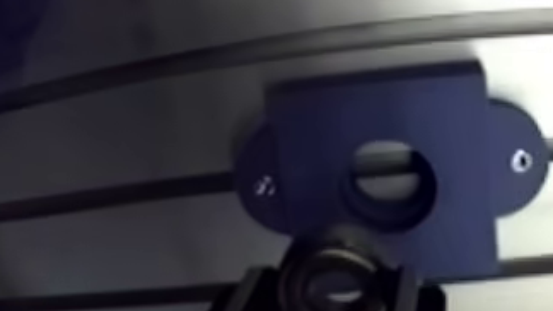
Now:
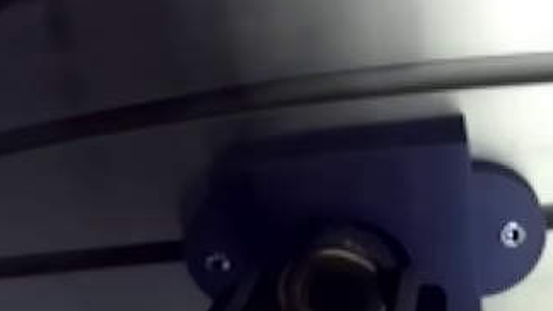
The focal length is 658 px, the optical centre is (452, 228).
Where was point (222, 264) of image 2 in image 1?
[270, 189]
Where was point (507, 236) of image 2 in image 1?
[516, 162]
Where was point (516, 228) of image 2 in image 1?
[523, 155]
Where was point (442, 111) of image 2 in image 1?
[463, 56]
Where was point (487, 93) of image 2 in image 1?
[501, 41]
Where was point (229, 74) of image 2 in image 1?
[284, 23]
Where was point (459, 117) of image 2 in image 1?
[476, 61]
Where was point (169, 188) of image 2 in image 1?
[225, 124]
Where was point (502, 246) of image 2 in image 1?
[512, 171]
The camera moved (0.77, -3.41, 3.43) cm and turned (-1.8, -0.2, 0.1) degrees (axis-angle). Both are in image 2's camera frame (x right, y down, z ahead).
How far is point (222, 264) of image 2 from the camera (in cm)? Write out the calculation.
Match in image 1: (270, 189)
Lens distortion: too large to triangulate
Depth: about 20.8 cm
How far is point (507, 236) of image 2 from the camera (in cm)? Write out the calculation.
Match in image 1: (516, 162)
Lens distortion: small
Without the rotation = (516, 162) rotated by (1.8, 0.2, -0.1) degrees = (518, 141)
Shift in y = 141 - 236 = -95 px
Pixels from centre = 141 - 228 = -87 px
Depth = (focal length * move down - pixels from centre * move ahead) / shift = (658 * (-3.41) - (-87) * 3.43) / (-95) = (-2243.78 - (-298.41)) / (-95) = -1945.37 / (-95) = 20.5 cm
